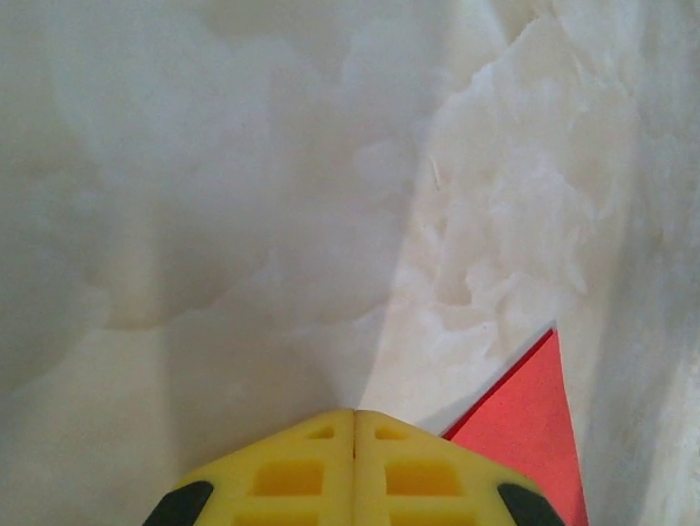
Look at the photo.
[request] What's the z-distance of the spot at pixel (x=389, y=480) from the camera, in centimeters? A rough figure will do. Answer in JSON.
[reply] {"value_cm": 7}
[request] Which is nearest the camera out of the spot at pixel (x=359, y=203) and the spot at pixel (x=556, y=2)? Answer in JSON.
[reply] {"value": "spot at pixel (x=359, y=203)"}
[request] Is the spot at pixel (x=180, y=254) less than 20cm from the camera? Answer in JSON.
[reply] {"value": true}
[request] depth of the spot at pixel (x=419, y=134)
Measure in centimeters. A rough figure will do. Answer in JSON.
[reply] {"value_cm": 11}
